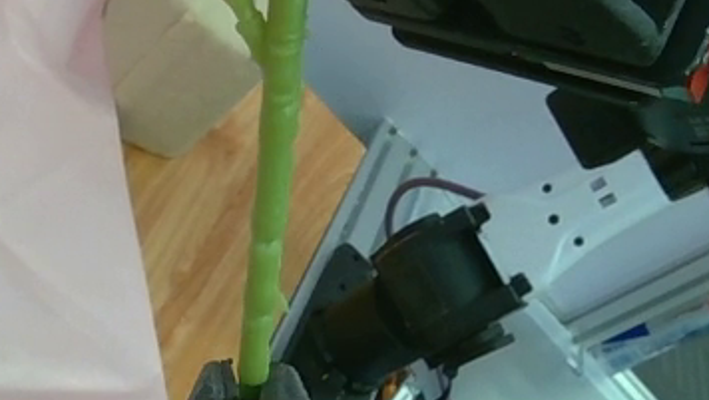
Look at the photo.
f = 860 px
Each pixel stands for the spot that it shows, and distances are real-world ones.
the spot at pixel (x=158, y=18) / the spot at pixel (x=457, y=397) distance ... 0.372m.
dist the spot at pixel (x=54, y=16) to the spot at pixel (x=2, y=122) ... 0.102m.
distance camera to the spot at pixel (x=403, y=207) ... 0.784m.
shallower of the spot at pixel (x=457, y=397) and the spot at pixel (x=2, y=122) ... The spot at pixel (x=2, y=122).
the spot at pixel (x=54, y=16) camera range ... 0.555m.
the spot at pixel (x=158, y=18) range from camera ... 0.499m.
sensor-to-spot at pixel (x=22, y=178) distance ... 0.473m.
